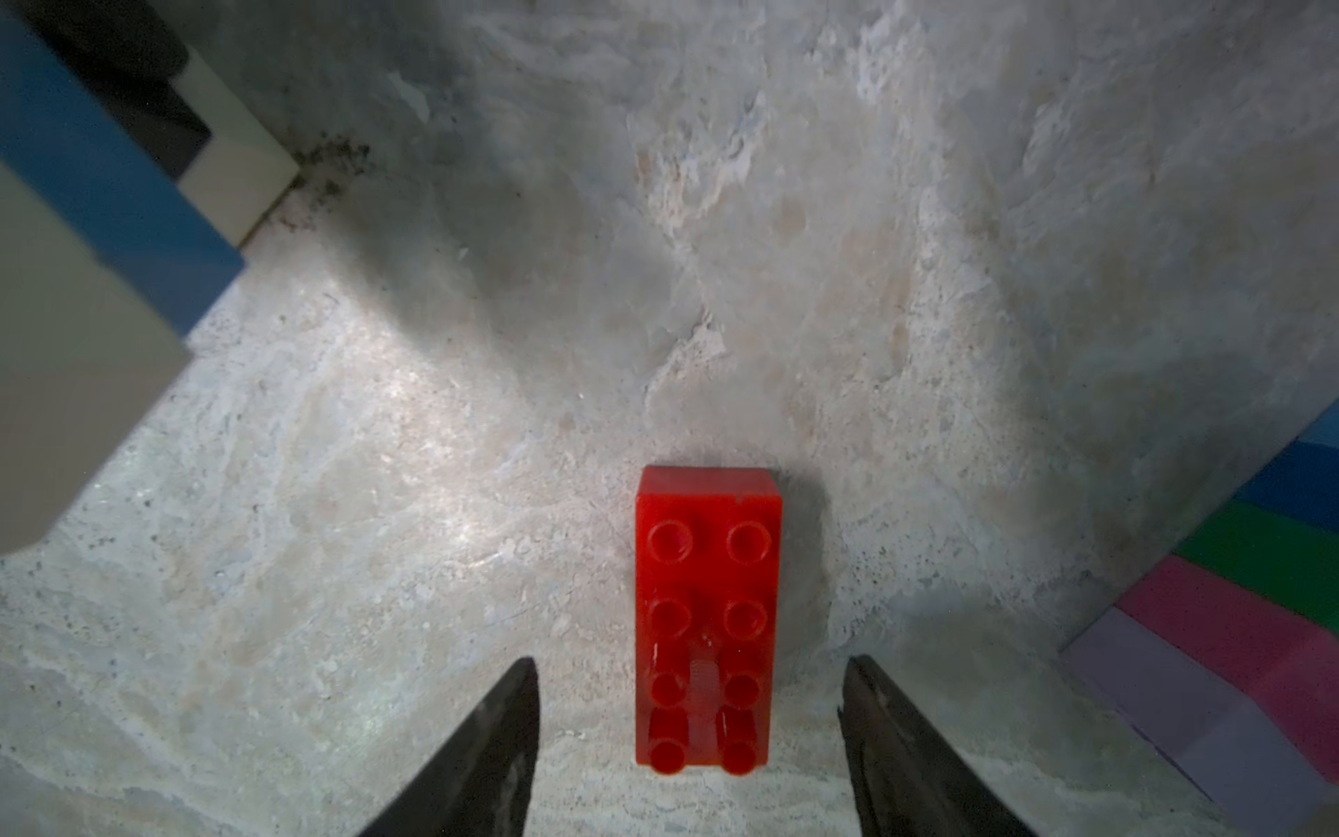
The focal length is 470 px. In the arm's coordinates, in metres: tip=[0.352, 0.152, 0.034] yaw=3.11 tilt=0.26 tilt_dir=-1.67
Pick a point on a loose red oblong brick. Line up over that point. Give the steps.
Loose red oblong brick: at (706, 601)
Spot straight below the gripper: (684, 647)
Gap right in the image ≈ 0.005 m
Gap up in the image ≈ 0.009 m
Image right, in the arm's axes = (cos(yaw), sin(yaw)) = (cos(3.11), sin(3.11)) = (-1.000, 0.032)
Image up, in the arm's axes = (-sin(yaw), cos(yaw)) = (-0.032, -1.000)
Move = gap right · image right + gap up · image up = 0.005 · (-1.000, 0.032) + 0.009 · (-0.032, -1.000) = (-0.005, -0.009) m
Target = tip + move = (0.352, 0.152) + (-0.005, -0.009) = (0.347, 0.143) m
Distance to move = √((-0.005)² + (-0.009)²) = 0.010 m
Lined up already (within 0.02 m)? 0.010 < 0.02, so yes
